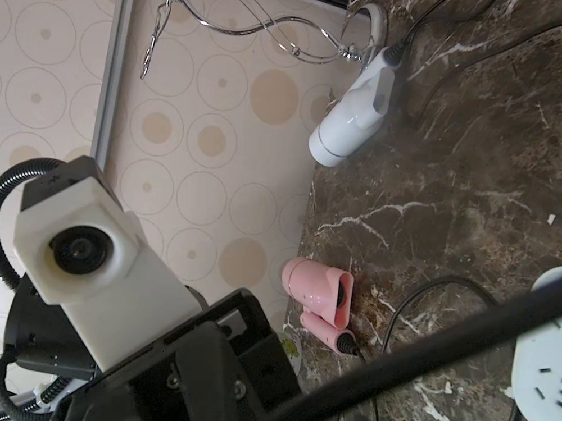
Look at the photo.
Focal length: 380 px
| the spot at pixel (408, 198) observed depth | 18 in. |
| the spot at pixel (236, 351) range from camera | 7 in. |
| range to the spot at pixel (163, 114) | 29 in. |
| nearer of the spot at pixel (19, 112) and the spot at pixel (515, 46) | The spot at pixel (515, 46). |
| depth at the spot at pixel (240, 61) | 30 in. |
